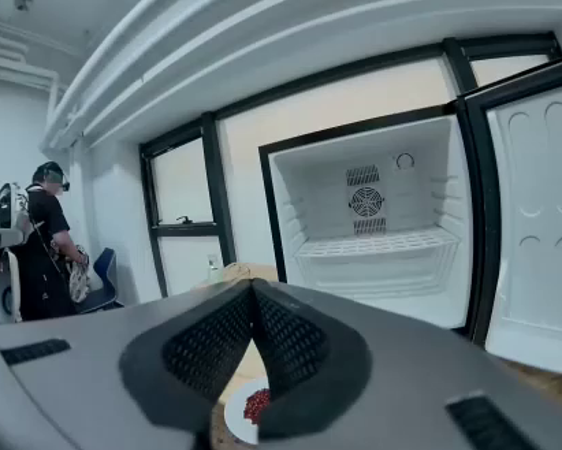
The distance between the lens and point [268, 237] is 1.4 m.
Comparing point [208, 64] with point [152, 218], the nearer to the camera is point [208, 64].
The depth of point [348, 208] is 0.6 m.
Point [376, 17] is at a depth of 0.6 m.
